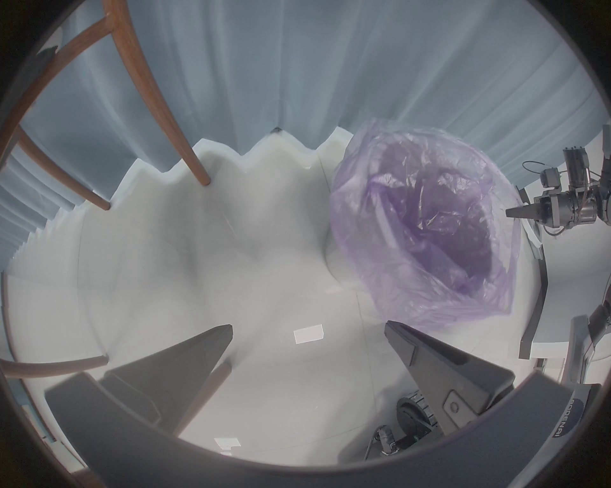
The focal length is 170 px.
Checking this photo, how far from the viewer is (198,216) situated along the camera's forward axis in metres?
0.333

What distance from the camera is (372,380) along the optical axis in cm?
30.1

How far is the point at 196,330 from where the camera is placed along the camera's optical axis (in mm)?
271

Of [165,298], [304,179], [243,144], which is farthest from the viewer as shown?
[304,179]

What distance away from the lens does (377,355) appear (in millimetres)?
319

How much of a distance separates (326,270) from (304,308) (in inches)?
3.71

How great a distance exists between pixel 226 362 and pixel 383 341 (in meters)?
0.345

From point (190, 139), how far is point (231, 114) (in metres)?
0.175

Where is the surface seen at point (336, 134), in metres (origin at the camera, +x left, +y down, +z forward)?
(-0.090, -0.338, 0.443)

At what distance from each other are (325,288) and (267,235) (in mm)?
167

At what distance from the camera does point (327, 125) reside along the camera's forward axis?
1.097 ft

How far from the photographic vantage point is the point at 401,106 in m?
0.268

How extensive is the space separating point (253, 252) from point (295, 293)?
0.122m

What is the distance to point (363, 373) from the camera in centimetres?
30.4

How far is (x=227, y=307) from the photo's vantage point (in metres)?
0.297

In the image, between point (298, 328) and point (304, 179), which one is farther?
point (304, 179)

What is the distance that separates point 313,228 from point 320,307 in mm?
174

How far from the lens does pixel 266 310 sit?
1.017 feet

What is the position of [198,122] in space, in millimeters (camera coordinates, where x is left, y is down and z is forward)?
(256, -290, 290)

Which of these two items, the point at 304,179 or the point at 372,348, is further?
the point at 304,179

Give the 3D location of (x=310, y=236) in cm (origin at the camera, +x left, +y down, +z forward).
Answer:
(-0.8, -1.9, 36.8)

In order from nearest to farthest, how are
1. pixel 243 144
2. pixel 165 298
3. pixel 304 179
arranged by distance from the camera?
pixel 165 298 < pixel 243 144 < pixel 304 179

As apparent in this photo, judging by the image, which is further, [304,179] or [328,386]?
[304,179]
